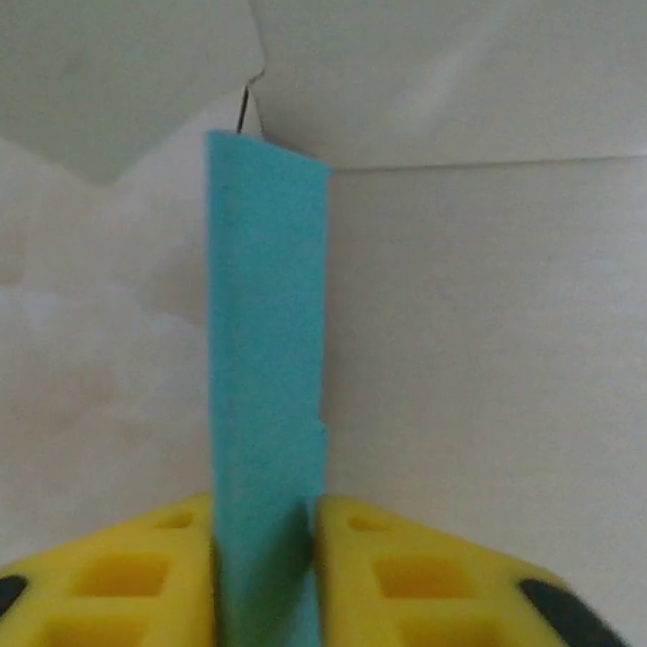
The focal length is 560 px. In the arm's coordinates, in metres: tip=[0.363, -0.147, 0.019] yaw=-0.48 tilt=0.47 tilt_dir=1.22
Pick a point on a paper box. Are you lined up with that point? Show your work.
Paper box: at (517, 315)
Spot straight below the gripper: (271, 522)
Error right in the image ≈ 0.043 m
Error up in the image ≈ 0.035 m
Image right, in the arm's axes = (cos(yaw), sin(yaw)) = (cos(-0.48), sin(-0.48)) = (0.887, -0.462)
Image up, in the arm's axes = (-sin(yaw), cos(yaw)) = (0.462, 0.887)
Move = error right · image right + error up · image up = 0.043 · (0.887, -0.462) + 0.035 · (0.462, 0.887) = (0.054, 0.011) m
Goal = tip + move = (0.363, -0.147) + (0.054, 0.011) = (0.417, -0.136) m
Length of the move = √(0.054² + 0.011²) = 0.055 m
Lined up (within 0.02 m)? 0.055 ≥ 0.02, so no
